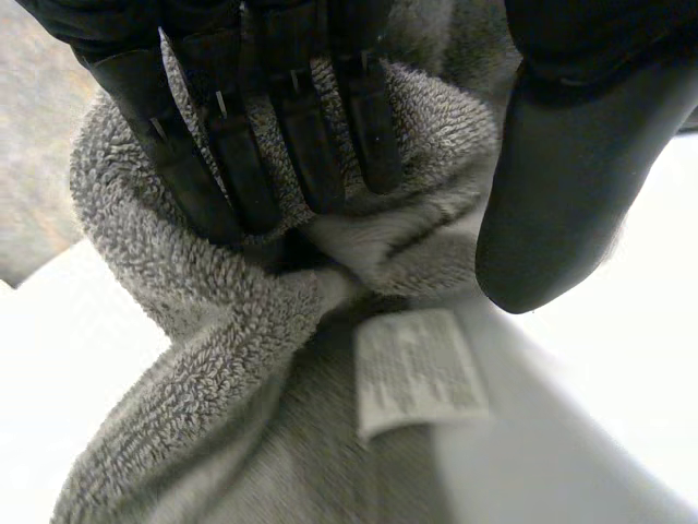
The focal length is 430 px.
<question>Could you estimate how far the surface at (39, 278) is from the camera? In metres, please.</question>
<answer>Looks like 0.545 metres.</answer>
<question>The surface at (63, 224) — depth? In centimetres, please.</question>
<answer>Roughly 59.2 centimetres.</answer>
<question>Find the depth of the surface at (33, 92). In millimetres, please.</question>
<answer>Looks like 525 millimetres.</answer>
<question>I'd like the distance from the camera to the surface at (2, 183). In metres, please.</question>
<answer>It's roughly 0.549 metres from the lens.</answer>
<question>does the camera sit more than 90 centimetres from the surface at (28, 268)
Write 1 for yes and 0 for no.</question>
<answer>0</answer>
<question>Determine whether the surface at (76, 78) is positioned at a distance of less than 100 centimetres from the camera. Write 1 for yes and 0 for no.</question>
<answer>1</answer>
